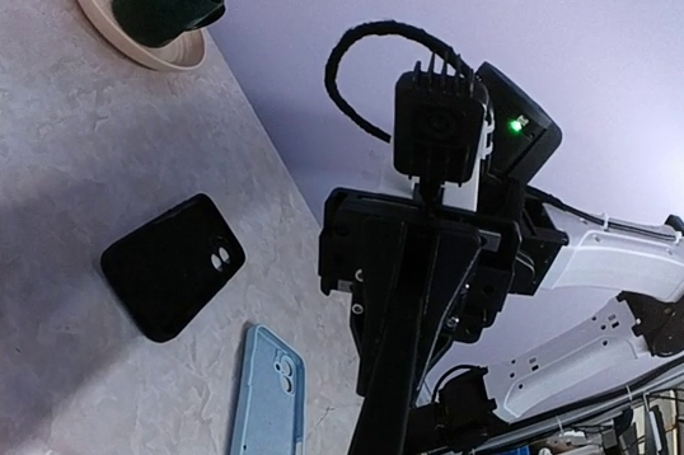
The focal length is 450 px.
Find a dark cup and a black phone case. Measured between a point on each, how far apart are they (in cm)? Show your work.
Dark cup: at (155, 6), depth ≈ 35.3 cm
Black phone case: at (169, 266), depth ≈ 32.5 cm
Offset in the image plane ≈ 25.2 cm
Depth offset = 35.3 − 32.5 = 2.8 cm
Straight-line distance = √(offset in the image plane² + depth offset²) = √(25.2² + 2.8²) = 25.4 cm
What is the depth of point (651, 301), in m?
0.377
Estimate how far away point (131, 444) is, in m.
0.238
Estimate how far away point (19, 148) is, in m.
0.236
